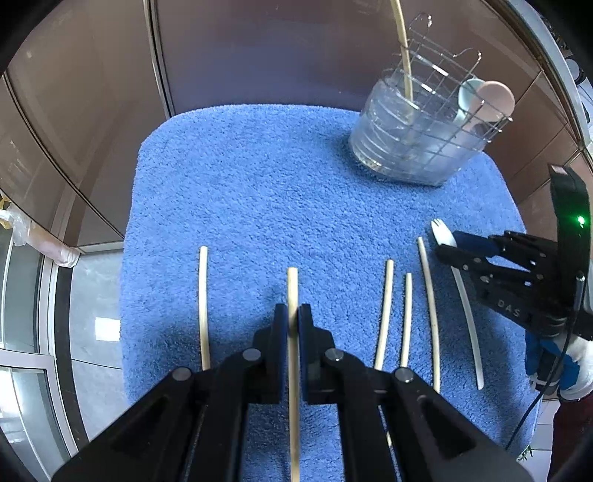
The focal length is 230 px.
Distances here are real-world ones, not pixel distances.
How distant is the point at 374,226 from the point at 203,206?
15.1 cm

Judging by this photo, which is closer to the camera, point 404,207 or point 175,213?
point 175,213

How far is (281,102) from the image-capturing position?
0.816 feet

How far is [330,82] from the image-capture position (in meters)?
0.225

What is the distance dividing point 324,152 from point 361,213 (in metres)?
0.077

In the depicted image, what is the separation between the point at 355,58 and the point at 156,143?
0.247 metres

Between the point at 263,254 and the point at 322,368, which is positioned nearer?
the point at 322,368

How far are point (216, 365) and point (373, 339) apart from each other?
0.118 metres

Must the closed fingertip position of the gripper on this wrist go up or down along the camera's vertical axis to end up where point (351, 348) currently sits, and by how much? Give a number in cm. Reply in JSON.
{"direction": "down", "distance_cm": 3.9}

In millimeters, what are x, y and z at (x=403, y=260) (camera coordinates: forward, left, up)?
(187, -98, -10)

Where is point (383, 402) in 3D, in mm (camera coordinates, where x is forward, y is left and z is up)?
(66, -33, -57)

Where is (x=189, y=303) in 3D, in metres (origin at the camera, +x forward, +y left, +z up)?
(0.150, 0.076, -0.039)

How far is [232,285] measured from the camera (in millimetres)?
160

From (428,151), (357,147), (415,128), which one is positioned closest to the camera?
(415,128)

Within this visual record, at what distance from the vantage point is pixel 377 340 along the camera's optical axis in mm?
159

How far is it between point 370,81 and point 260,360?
31.4 cm

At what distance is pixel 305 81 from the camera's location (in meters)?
0.220

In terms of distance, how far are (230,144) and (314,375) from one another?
8.51 inches

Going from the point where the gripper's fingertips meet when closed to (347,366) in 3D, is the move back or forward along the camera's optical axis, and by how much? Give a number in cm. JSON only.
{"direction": "back", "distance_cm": 5.7}

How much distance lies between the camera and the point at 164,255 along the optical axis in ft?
0.525

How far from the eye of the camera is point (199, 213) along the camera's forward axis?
0.177m

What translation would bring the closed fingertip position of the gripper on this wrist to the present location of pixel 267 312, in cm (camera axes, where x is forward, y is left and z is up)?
(2.7, 1.8, -1.0)

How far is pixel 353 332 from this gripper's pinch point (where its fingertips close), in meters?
0.060

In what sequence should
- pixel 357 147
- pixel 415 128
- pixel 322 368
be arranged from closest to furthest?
1. pixel 322 368
2. pixel 415 128
3. pixel 357 147

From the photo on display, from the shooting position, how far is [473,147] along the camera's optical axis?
0.164 m

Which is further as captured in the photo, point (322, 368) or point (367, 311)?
point (367, 311)

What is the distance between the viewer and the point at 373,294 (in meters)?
0.173
